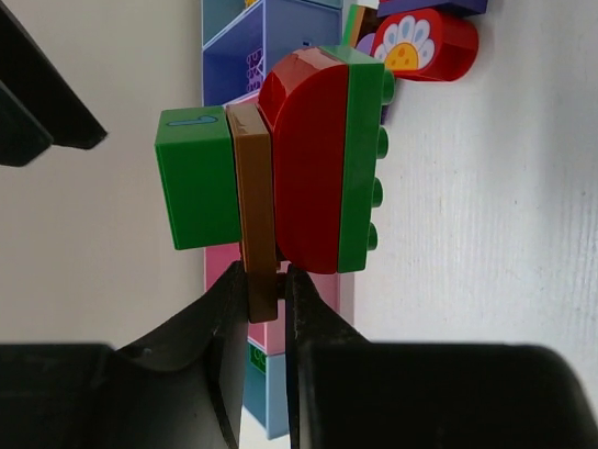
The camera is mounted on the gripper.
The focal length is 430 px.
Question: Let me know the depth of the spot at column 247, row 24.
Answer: roughly 408 millimetres

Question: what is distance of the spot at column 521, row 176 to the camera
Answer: roughly 245 millimetres

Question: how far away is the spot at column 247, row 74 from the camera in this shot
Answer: roughly 503 millimetres

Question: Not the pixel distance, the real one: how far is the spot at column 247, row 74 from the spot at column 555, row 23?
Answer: roughly 345 millimetres

